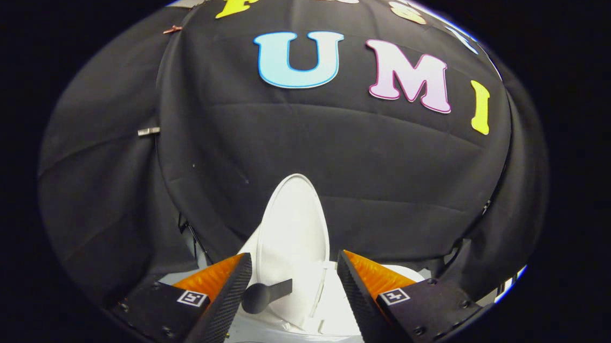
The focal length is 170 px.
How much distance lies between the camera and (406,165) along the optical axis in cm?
60.8

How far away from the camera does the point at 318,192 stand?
2.360 feet

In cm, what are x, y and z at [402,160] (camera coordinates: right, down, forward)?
(38.1, -5.6, 60.5)

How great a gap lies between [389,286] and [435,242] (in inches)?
42.12

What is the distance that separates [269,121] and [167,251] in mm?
1463

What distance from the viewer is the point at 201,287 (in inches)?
2.66

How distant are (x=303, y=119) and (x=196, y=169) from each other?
0.749 metres

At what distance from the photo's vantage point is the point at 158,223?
3.036ft

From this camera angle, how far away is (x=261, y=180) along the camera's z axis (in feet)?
2.549

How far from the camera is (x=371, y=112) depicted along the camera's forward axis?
22.97 inches

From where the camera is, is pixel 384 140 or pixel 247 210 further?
pixel 247 210

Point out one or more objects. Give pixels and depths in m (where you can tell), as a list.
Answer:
- black cloth wall (324, 158): 0.673 m
- white toilet lid (292, 233)
- small metal clip (149, 131)

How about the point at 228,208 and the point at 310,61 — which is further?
the point at 228,208

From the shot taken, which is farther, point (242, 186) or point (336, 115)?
point (242, 186)

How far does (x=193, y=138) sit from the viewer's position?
32.33 inches

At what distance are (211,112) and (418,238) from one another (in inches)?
51.22

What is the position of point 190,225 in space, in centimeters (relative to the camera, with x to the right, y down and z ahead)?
(-94.7, 49.8, 113.8)

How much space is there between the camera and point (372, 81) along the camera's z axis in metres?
0.542
